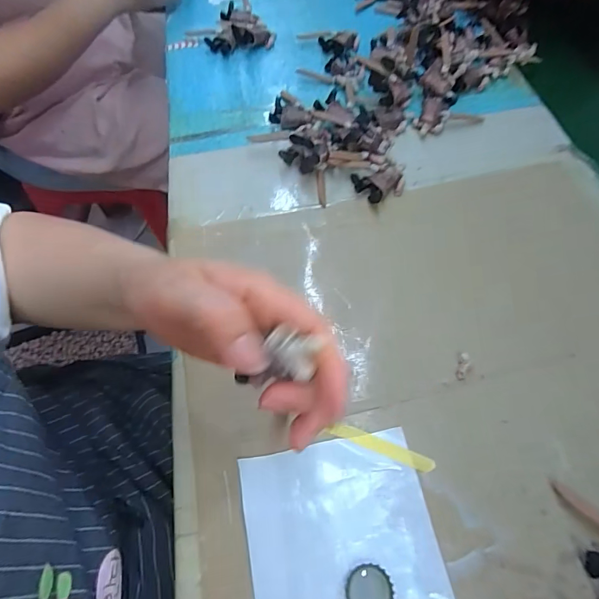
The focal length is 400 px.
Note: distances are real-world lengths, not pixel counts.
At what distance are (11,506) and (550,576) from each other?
31.5 centimetres

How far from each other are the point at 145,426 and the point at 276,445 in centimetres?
19.6

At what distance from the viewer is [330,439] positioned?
29.0 centimetres

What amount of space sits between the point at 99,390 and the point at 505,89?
0.568 meters

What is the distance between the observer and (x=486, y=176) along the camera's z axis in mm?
399

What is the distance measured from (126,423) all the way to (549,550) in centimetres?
37.6

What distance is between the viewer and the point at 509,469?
28.1 cm

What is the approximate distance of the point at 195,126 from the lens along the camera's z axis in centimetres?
45.3

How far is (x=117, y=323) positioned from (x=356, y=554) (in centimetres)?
21.9

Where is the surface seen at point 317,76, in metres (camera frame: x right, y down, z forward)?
(0.022, -0.272, 0.472)

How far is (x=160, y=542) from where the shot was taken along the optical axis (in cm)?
36.2

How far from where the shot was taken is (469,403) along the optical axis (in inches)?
11.82

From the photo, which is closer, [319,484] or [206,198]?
[319,484]

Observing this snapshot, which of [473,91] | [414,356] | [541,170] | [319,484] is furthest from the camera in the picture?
[473,91]

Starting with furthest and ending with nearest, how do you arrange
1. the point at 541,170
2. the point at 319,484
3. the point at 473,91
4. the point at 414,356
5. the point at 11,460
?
the point at 473,91 > the point at 541,170 > the point at 414,356 > the point at 319,484 > the point at 11,460

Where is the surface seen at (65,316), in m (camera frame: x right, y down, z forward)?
(-0.176, 0.012, 0.305)

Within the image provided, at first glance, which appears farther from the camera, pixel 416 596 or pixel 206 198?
pixel 206 198

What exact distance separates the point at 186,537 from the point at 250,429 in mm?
78

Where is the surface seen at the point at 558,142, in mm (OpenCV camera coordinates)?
(277, -169, 411)

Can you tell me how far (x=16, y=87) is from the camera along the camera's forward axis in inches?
19.13

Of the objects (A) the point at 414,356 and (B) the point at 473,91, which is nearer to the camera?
(A) the point at 414,356

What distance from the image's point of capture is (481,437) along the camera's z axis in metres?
0.291

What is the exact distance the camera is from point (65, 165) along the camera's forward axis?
66.8cm
